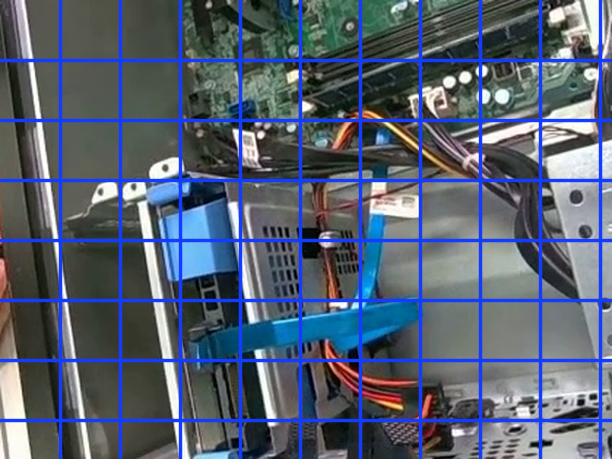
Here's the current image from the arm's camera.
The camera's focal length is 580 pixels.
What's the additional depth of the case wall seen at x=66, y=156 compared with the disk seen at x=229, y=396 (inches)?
approximately 1.6 in

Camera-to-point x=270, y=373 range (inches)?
approximately 8.9 in

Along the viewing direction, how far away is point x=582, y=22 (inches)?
approximately 11.5 in

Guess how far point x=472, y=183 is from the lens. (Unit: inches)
approximately 13.1 in

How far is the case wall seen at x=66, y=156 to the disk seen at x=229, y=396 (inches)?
approximately 5.3 in

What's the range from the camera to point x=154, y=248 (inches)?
approximately 9.4 in

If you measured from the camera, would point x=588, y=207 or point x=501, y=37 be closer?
point x=588, y=207

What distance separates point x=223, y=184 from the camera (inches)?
approximately 9.2 in

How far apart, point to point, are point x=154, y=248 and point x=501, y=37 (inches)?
approximately 7.9 in

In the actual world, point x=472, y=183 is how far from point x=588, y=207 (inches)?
approximately 6.9 in

